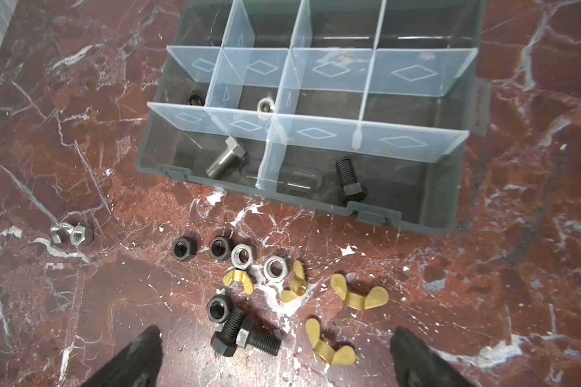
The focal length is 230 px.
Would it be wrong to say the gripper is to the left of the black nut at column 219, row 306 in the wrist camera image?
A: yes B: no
A
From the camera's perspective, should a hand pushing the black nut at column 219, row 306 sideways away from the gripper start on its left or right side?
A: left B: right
B
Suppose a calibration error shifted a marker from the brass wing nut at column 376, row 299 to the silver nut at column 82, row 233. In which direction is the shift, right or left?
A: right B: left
B
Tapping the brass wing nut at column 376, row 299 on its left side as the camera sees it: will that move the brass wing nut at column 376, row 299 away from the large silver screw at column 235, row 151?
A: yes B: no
A
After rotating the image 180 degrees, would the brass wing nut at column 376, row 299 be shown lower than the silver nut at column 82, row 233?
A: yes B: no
B
